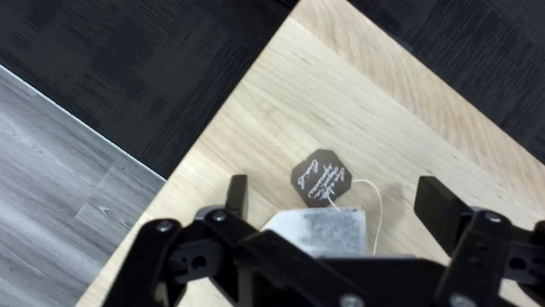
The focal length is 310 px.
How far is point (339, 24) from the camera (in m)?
0.162
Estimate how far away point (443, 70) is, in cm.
106.9
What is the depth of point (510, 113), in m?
1.103
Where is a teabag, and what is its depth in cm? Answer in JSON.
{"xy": [326, 230], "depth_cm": 16.2}
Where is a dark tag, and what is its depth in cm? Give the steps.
Location: (320, 175)
Edges: (299, 195), (342, 163)
Span in the image = √((342 - 299)² + (195 - 163)²) = 54 px
Actual span ≈ 2.8 cm
Distance from the camera = focal length · actual span / span in the image = 310 · 2.8 / 54 = 16.1 cm
